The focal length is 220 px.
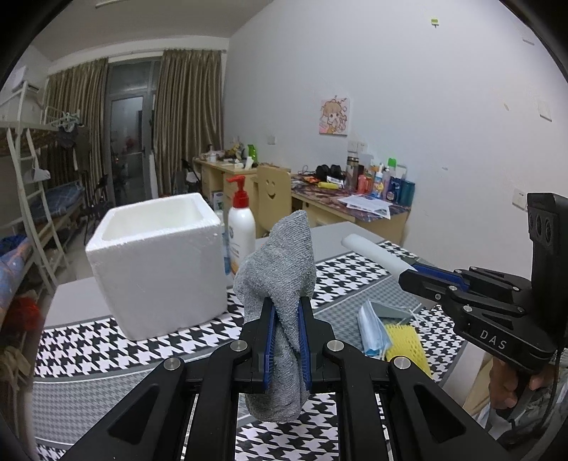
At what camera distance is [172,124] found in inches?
108.34

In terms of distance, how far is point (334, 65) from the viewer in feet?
4.076

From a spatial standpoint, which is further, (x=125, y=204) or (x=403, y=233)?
(x=125, y=204)

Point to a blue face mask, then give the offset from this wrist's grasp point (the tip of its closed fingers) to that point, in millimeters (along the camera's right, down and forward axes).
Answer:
(371, 329), offset (125, 86, 154)

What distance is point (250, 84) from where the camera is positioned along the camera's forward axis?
2.269 metres

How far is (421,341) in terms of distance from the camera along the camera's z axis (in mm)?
286

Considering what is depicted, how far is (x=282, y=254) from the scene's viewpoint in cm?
12.1

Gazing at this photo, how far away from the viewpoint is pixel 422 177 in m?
1.029

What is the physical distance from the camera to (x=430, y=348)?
27.0 cm

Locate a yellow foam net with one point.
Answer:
(405,342)

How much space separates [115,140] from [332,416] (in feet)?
13.375

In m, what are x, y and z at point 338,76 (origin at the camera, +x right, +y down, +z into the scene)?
(0.402, -1.301, 1.256)

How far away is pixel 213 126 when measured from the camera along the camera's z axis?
3.144 metres

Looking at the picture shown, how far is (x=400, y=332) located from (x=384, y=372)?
28.3 cm

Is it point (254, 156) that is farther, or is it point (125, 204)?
point (125, 204)

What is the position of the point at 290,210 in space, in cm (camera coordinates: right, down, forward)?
(2.4, -19.9, 117.5)

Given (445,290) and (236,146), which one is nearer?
(445,290)

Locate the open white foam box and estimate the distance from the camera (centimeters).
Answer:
(156,262), 22.3 centimeters

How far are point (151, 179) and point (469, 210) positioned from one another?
13.138 ft

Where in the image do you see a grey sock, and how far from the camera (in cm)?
(280,269), 11.5 cm

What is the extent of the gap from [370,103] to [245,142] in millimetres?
1968
